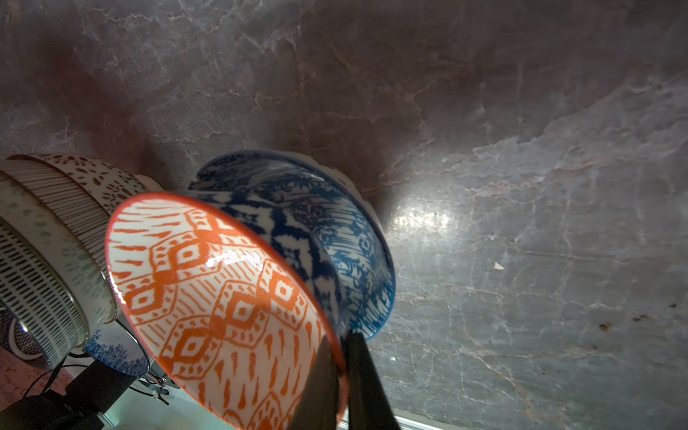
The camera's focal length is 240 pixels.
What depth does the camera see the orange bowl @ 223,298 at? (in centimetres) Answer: 14.1
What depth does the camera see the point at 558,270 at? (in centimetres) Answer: 14.4
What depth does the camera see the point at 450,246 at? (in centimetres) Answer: 15.6
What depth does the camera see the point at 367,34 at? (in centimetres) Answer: 12.0
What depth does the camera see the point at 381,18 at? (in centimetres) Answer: 11.5
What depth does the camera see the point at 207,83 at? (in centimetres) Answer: 15.5
